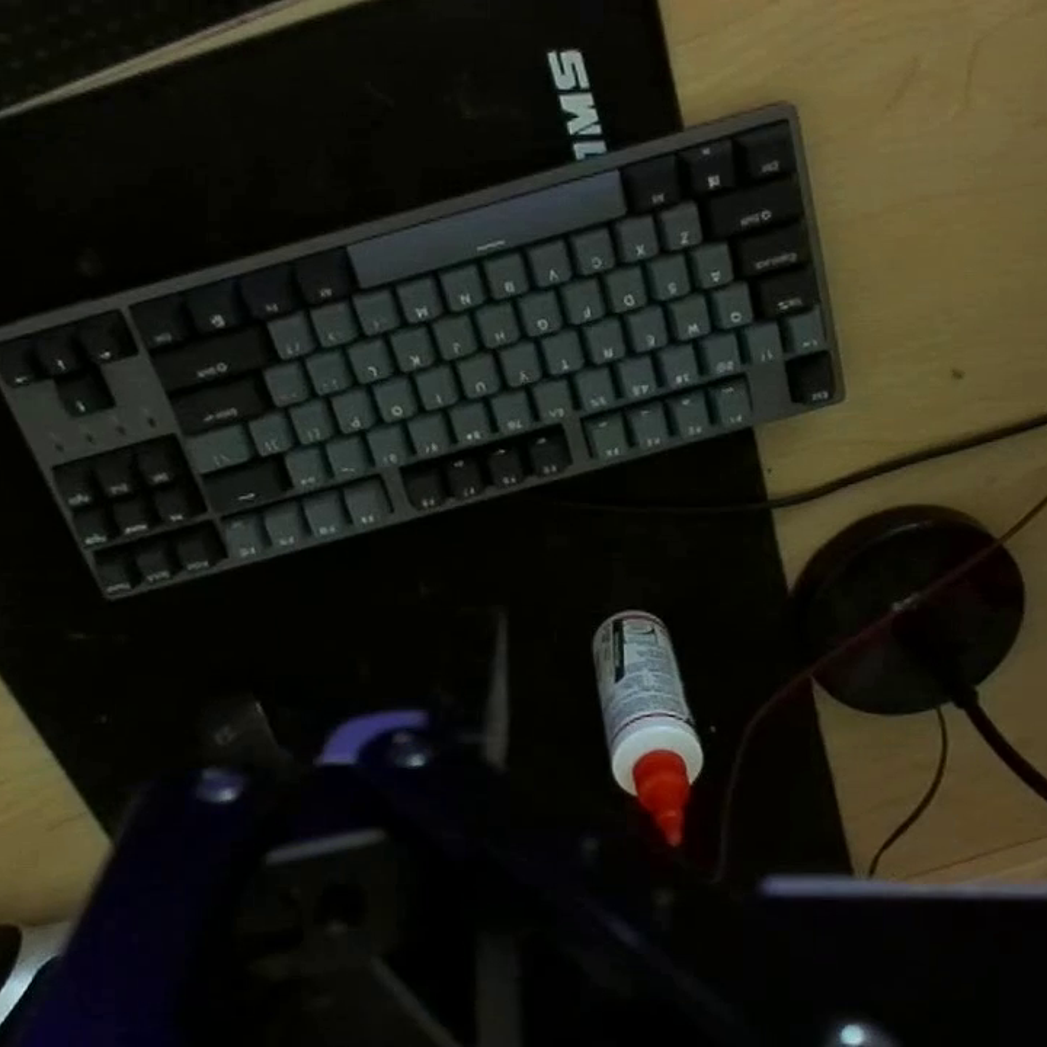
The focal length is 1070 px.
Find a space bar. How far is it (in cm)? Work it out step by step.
Location: (575, 205)
Edges: (355, 267), (621, 193)
Size in the image = √((621 − 355)² + (267 − 193)²) = 276 px
Actual size ≈ 11.6 cm
Depth = focal length × actual size ÷ size in the image = 1070 × 11.6 ÷ 276 = 45.0 cm
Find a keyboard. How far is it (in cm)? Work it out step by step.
Location: (541, 329)
Edges: (41, 469), (817, 250)
Size in the image = √((817 − 41)² + (469 − 250)²) = 806 px
Actual size ≈ 35.9 cm
Depth = focal length × actual size ÷ size in the image = 1070 × 35.9 ÷ 806 = 47.7 cm
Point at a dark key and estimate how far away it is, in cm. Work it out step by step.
Location: (250, 484)
Edges: (208, 497), (285, 475)
Size in the image = √((285 − 208)² + (497 − 475)²) = 80 px
Actual size ≈ 3.7 cm
Depth = focal length × actual size ÷ size in the image = 1070 × 3.7 ÷ 80 = 49.5 cm
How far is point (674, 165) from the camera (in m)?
0.44
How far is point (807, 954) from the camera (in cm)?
8.1
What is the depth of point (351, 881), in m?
0.11
